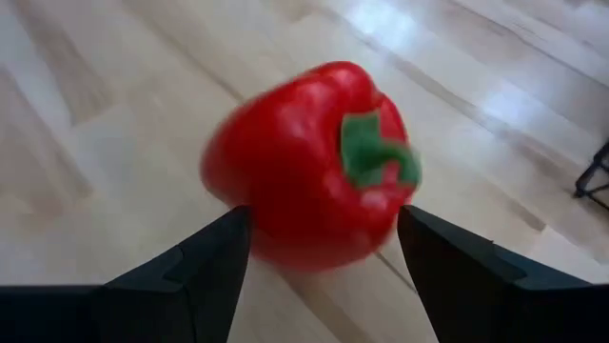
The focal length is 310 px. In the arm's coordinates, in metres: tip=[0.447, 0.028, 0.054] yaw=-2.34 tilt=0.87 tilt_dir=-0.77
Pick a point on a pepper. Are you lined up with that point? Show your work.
Pepper: at (309, 160)
Where the gripper would land, going straight down: (332, 221)
Error right in the picture ≈ -0.008 m
Error up in the picture ≈ 0.011 m
Picture right, in the arm's axes = (cos(yaw), sin(yaw)) = (cos(-2.34), sin(-2.34)) = (-0.696, -0.718)
Picture up, in the arm's axes = (-sin(yaw), cos(yaw)) = (0.718, -0.696)
Move = error right × picture right + error up × picture up = -0.008 × (-0.696, -0.718) + 0.011 × (0.718, -0.696) = (0.013, -0.002) m
Target = tip + move = (0.447, 0.028) + (0.013, -0.002) = (0.460, 0.026) m
Length of the move = √(0.013² + (-0.002)²) = 0.013 m
Lined up (within 0.02 m)? 0.013 < 0.02, so yes
